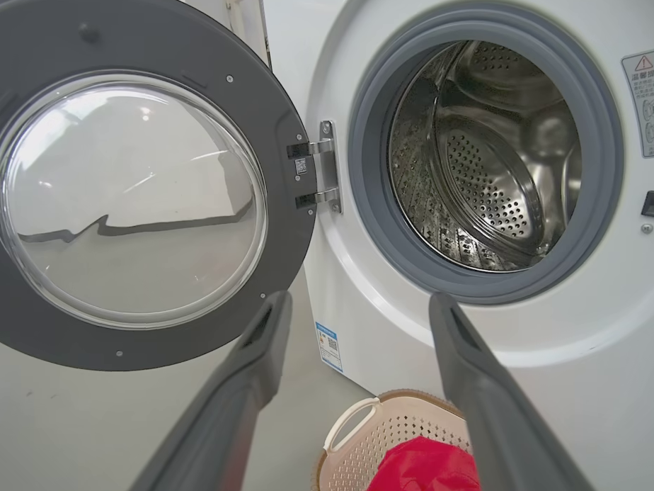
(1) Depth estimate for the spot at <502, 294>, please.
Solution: 16.7 in, roughly.
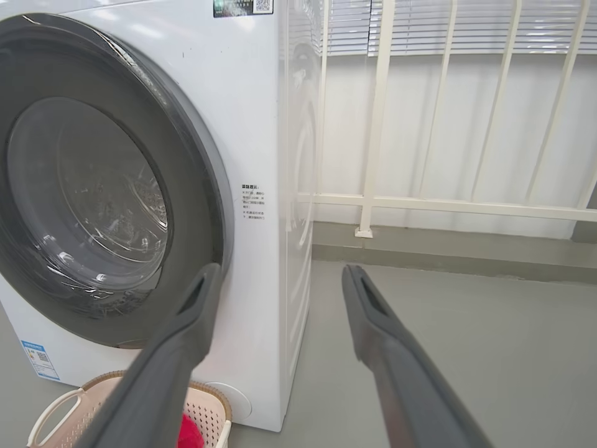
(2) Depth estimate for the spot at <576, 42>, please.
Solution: 43.1 in, roughly.
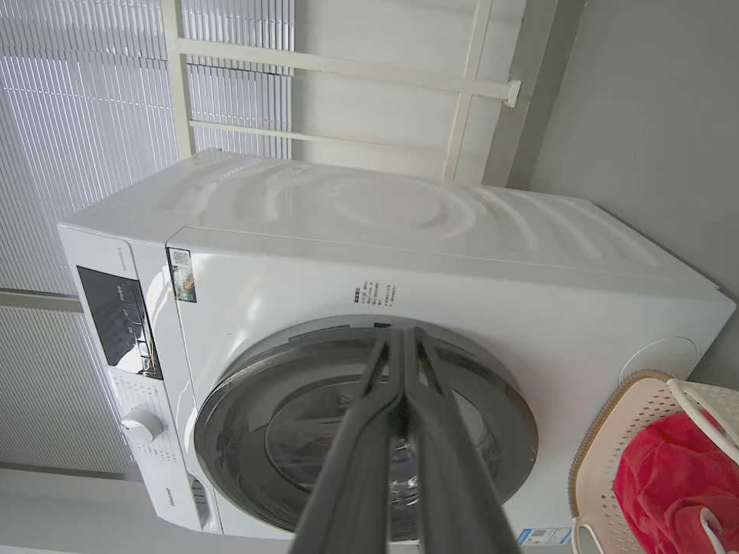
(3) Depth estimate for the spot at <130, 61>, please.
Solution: 52.4 in, roughly.
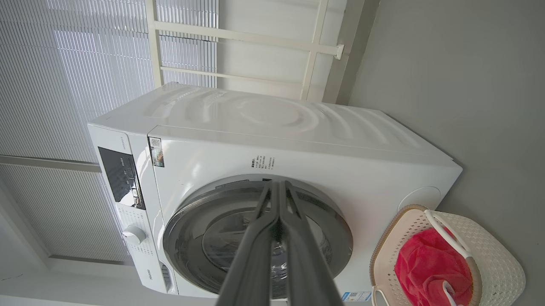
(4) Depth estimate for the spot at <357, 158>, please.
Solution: 17.9 in, roughly.
